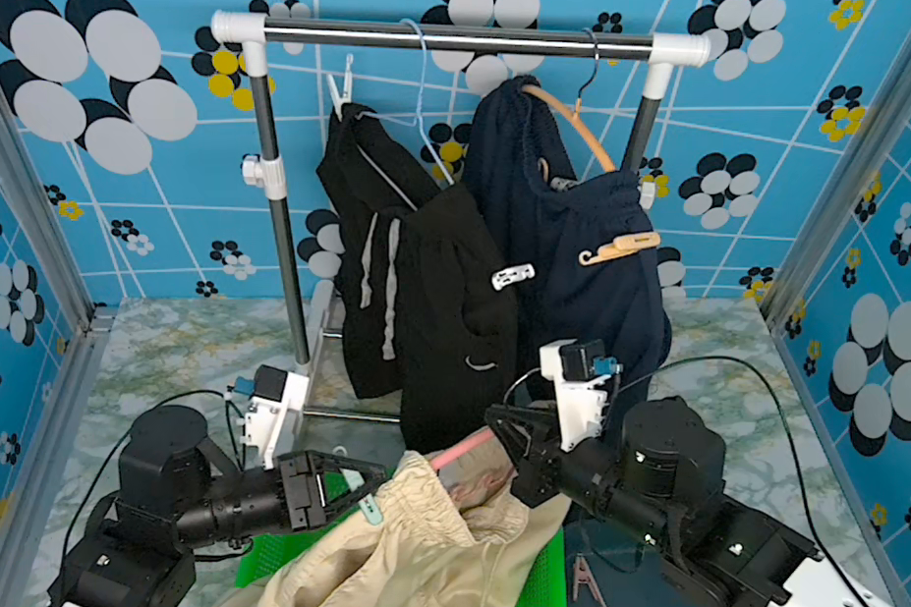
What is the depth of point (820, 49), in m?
0.92
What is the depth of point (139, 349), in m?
1.18
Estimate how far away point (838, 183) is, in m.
1.05
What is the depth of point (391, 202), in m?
0.86
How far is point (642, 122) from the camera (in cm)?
73.1
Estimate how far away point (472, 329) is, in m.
0.76
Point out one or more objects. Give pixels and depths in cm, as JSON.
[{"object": "white metal clothes rack", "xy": [264, 170], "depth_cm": 82.4}]
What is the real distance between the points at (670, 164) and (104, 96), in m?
0.80
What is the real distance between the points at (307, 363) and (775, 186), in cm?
74.7
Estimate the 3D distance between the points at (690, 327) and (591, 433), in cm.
67.5
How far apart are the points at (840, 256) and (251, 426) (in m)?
0.96
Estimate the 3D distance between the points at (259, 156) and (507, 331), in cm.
34.3
